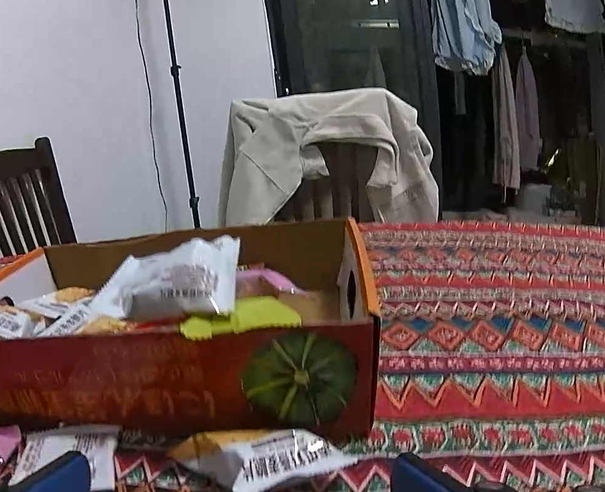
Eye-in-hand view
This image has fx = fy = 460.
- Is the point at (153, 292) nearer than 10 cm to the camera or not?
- No
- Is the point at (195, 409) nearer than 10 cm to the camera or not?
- No
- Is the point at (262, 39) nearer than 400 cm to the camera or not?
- Yes
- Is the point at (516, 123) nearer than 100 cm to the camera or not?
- No
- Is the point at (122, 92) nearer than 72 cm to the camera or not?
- No
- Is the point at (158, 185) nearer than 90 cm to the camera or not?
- No
